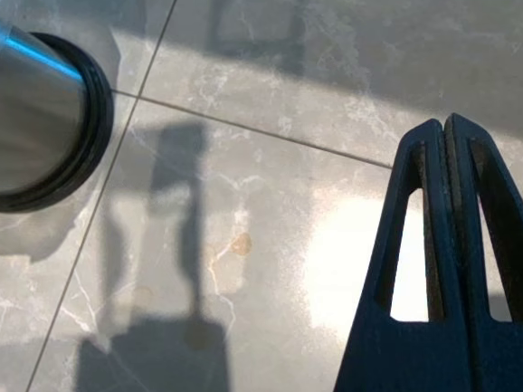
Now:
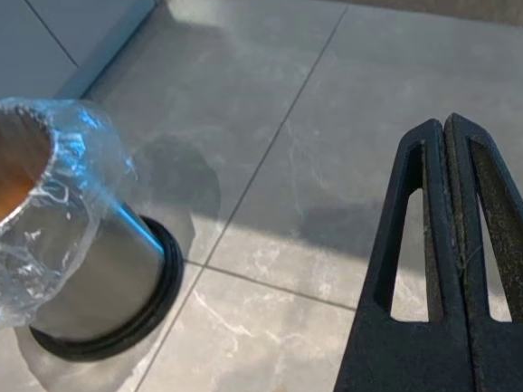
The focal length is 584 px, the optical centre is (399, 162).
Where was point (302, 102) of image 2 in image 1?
out of view
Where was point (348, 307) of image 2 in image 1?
[315, 145]
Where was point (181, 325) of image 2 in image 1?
[121, 169]
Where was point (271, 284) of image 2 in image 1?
[221, 118]
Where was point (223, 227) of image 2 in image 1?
[155, 47]
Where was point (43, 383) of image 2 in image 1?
out of view
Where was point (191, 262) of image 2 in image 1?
[121, 92]
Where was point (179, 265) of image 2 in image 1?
[107, 97]
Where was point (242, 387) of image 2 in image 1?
[201, 238]
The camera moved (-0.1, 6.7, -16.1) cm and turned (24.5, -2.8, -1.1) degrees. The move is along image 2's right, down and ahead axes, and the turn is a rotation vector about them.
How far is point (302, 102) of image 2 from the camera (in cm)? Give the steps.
In image 1: out of view, so can't triangulate
Estimated depth: about 102.3 cm
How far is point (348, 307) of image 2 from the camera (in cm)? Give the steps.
In image 1: (315, 145)
Lens distortion: small
Without the rotation = (315, 145) rotated by (-24.5, 2.8, 1.1) degrees = (336, 406)
Shift in y = 406 - 307 = 99 px
Pixels from centre = 406 - 162 = 244 px
Depth = (focal length * move down - pixels from centre * move ahead) / shift = (584 * 6.7 - 244 * (-16.1)) / 99 = (3912.8 - (-3928.4)) / 99 = 7841.2 / 99 = 79.2 cm
